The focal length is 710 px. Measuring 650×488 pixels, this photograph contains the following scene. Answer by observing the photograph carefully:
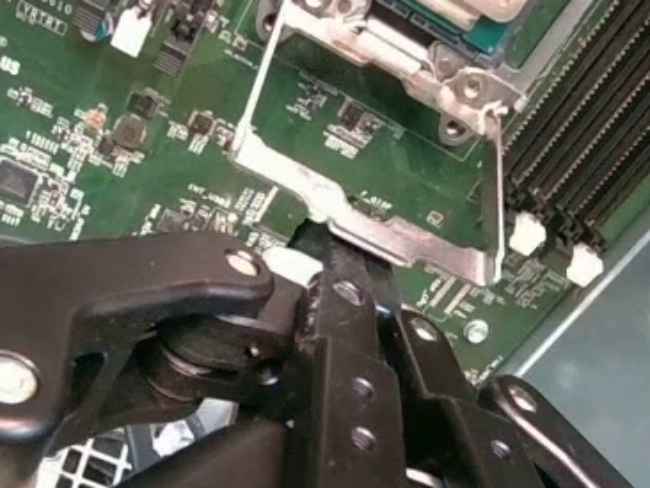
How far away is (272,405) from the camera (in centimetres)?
10.3

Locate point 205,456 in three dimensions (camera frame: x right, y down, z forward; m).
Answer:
(-0.013, 0.023, 0.076)

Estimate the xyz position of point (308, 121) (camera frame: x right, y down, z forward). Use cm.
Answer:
(-0.5, -3.3, 19.3)

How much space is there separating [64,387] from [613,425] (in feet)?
0.520

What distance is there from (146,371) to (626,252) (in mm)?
157

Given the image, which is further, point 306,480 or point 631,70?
point 631,70

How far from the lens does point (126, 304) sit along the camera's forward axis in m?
0.089

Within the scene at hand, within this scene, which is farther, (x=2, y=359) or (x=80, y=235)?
(x=80, y=235)

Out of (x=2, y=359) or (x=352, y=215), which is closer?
(x=2, y=359)

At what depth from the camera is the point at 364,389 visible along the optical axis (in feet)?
0.305

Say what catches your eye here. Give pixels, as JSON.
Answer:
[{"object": "cpu cover", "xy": [411, 235]}]

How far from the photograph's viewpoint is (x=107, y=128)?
0.192 meters

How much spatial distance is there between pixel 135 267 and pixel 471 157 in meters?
0.126

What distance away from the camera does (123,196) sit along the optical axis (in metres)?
0.202

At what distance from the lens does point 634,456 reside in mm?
175

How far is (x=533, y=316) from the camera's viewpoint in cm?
22.8

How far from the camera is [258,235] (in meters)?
0.210

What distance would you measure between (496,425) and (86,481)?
170 millimetres
